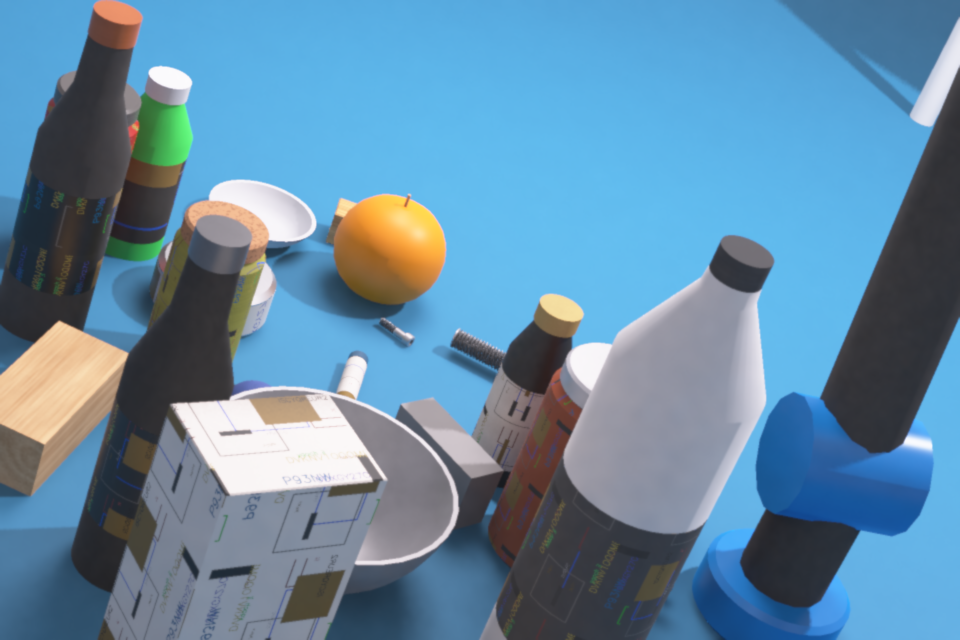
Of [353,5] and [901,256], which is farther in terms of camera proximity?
[353,5]

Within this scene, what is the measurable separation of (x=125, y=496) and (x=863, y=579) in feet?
1.83

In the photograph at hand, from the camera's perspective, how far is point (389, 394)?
1.33 meters

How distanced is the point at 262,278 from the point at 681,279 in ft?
1.43

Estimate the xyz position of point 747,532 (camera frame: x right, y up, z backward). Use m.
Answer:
(0.180, -0.143, -1.269)

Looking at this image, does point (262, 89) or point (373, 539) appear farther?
point (262, 89)

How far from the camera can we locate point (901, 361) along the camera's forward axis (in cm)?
113.3

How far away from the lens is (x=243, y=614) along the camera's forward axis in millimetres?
950

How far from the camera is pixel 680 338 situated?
981 millimetres

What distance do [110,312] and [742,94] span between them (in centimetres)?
92.9

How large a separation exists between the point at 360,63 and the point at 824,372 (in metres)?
0.53

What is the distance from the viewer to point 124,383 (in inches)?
39.94

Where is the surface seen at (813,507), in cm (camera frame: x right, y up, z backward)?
(20.5, -11.5, -116.1)

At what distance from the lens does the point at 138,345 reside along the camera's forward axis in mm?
1013

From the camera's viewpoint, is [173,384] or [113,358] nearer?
[173,384]

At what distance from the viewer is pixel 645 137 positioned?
184.1cm

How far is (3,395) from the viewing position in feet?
3.67
